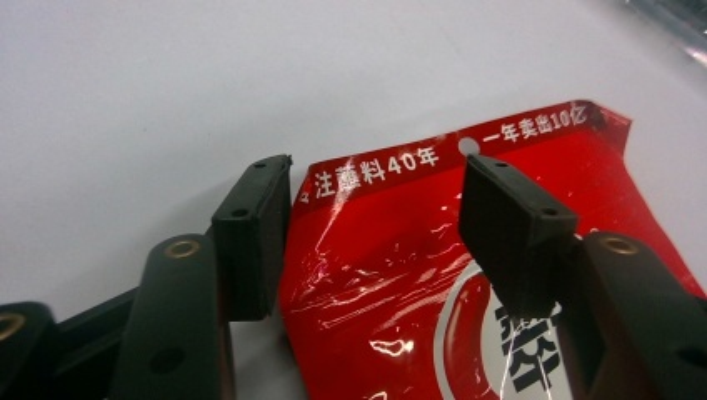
The red snack packet at (392, 275) is at a depth of 0.108 m.
A string stretched from the red snack packet at (392, 275) to point (267, 29) would measure 0.107 m.
Point (294, 115) sits 0.130 m from the camera.
The camera is separated from point (504, 319) by 0.117 m.
The Euclidean distance from point (504, 319) to point (391, 167) measures 0.062 m.
Relative to the camera, point (237, 342) sits at a depth of 0.098 m.
Relative to the camera, point (242, 137) sits at a depth of 0.122 m.
